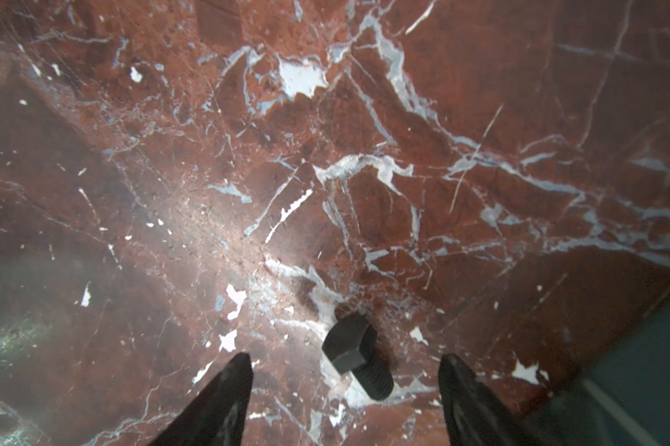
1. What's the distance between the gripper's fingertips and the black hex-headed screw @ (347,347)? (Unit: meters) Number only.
0.01
